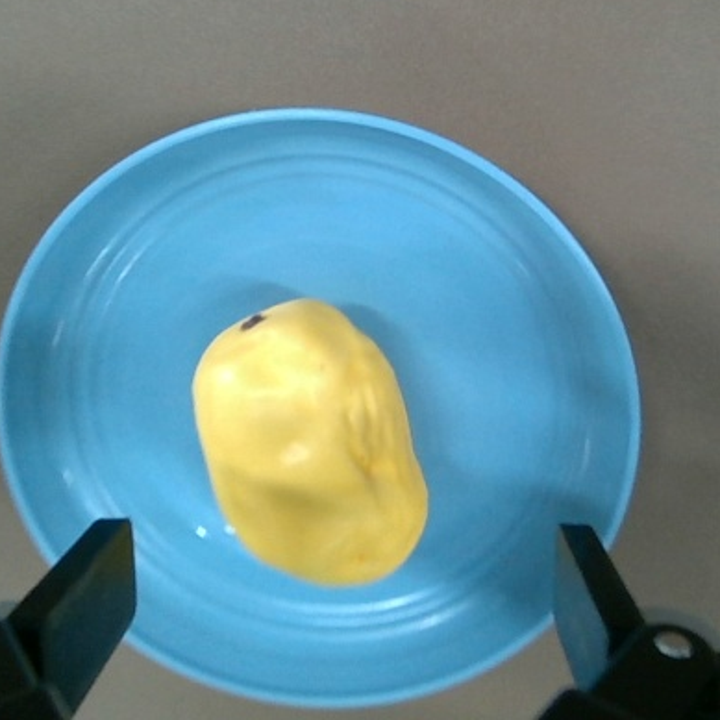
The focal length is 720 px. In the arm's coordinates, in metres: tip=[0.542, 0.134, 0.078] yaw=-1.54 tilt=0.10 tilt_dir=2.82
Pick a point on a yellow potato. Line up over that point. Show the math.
Yellow potato: at (297, 397)
Going straight down, the gripper lands at: (361, 477)
Offset right in the picture: about -0.016 m
Offset up in the picture: about 0.023 m
Picture right, in the arm's axes = (cos(yaw), sin(yaw)) = (cos(-1.54), sin(-1.54)) = (0.031, -1.000)
Picture up, in the arm's axes = (-sin(yaw), cos(yaw)) = (1.000, 0.031)
Move = offset right * picture right + offset up * picture up = -0.016 * (0.031, -1.000) + 0.023 * (1.000, 0.031) = (0.023, 0.017) m
Goal = tip + move = (0.542, 0.134) + (0.023, 0.017) = (0.565, 0.151) m
Length of the move = sqrt(0.023^2 + 0.017^2) = 0.029 m
Lined up already (within 0.02 m)? 0.029 >= 0.02, so no
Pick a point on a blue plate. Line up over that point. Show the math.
Blue plate: at (248, 211)
Going straight down, the gripper lands at: (361, 477)
Offset right in the picture: about -0.036 m
Offset up in the picture: about 0.067 m
Picture right, in the arm's axes = (cos(yaw), sin(yaw)) = (cos(-1.54), sin(-1.54)) = (0.031, -1.000)
Picture up, in the arm's axes = (-sin(yaw), cos(yaw)) = (1.000, 0.031)
Move = offset right * picture right + offset up * picture up = -0.036 * (0.031, -1.000) + 0.067 * (1.000, 0.031) = (0.066, 0.038) m
Goal = tip + move = (0.542, 0.134) + (0.066, 0.038) = (0.608, 0.172) m
Length of the move = sqrt(0.066^2 + 0.038^2) = 0.076 m
Lined up already (within 0.02 m)? 0.076 >= 0.02, so no
